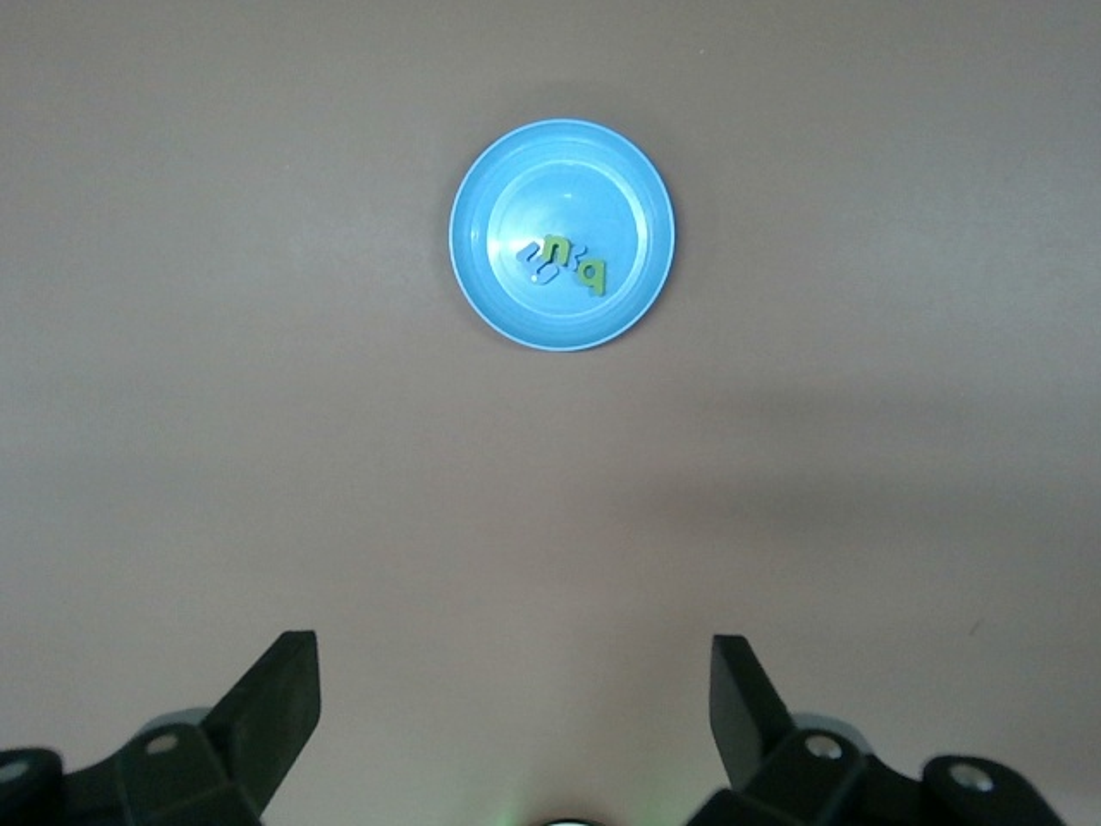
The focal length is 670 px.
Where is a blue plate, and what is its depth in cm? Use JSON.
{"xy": [516, 186], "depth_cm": 59.8}
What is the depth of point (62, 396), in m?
0.661
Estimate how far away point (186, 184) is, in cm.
62.1
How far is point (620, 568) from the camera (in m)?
0.657
